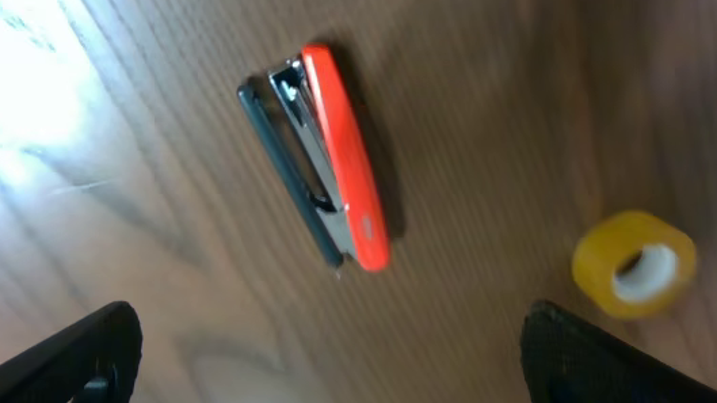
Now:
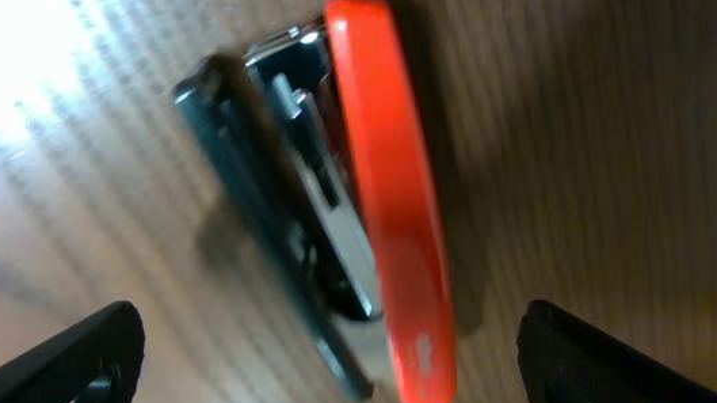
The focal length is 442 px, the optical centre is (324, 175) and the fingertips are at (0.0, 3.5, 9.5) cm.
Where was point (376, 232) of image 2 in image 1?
[334, 159]
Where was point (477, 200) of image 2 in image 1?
[391, 149]
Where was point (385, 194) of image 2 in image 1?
[337, 137]
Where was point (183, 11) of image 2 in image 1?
[232, 54]
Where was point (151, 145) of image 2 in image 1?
[217, 126]
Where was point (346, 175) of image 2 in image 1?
[318, 130]
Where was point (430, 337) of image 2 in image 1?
[369, 215]
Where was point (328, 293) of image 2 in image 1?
[315, 199]
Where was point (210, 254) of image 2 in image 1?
[247, 189]
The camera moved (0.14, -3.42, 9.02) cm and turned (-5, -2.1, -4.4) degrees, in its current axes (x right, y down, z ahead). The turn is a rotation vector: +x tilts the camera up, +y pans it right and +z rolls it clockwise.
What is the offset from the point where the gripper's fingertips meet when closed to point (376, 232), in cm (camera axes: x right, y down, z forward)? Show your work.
In image 1: (334, 159)
Lens distortion: small
Without the rotation = (334, 159) rotated by (5, 2.1, 4.4) degrees = (353, 122)
Parallax in y = 122 - 232 = -110 px
Pixels from centre = 122 - 175 = -53 px
Depth = (focal length * move down - pixels from centre * move ahead) / parallax = (442 * (-3.42) - (-53) * 9.02) / (-110) = (-1511.64 - (-478.06)) / (-110) = -1033.58 / (-110) = 9.4 cm
Right of the camera = (x - centre x) * depth / focal length = (376 - 324) * 9.4 / 442 = 1.1 cm
Down from the camera = (y - centre y) * depth / focal length = (232 - 175) * 9.4 / 442 = 1.2 cm
From the fingertips = (right, down, depth) - fingertips = (1.1, 1.2, 9.4) - (0.0, 3.5, 9.5) = (1.1, -2.3, -0.1) cm
Between the fingers? no
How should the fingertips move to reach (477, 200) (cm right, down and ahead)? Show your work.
In image 1: (391, 149)
Lens distortion: small
Without the rotation = (391, 149) rotated by (5, 2.1, 4.4) degrees = (412, 116)
Parallax in y = 116 - 200 = -84 px
Pixels from centre = 116 - 175 = -59 px
Depth = (focal length * move down - pixels from centre * move ahead) / parallax = (442 * (-3.42) - (-59) * 9.02) / (-84) = (-1511.64 - (-532.18)) / (-84) = -979.46 / (-84) = 11.7 cm
Right of the camera = (x - centre x) * depth / focal length = (477 - 324) * 11.7 / 442 = 4.0 cm
Down from the camera = (y - centre y) * depth / focal length = (200 - 175) * 11.7 / 442 = 0.7 cm
From the fingertips = (right, down, depth) - fingertips = (4.0, 0.7, 11.7) - (0.0, 3.5, 9.5) = (4.0, -2.8, 2.2) cm
Between the fingers? no
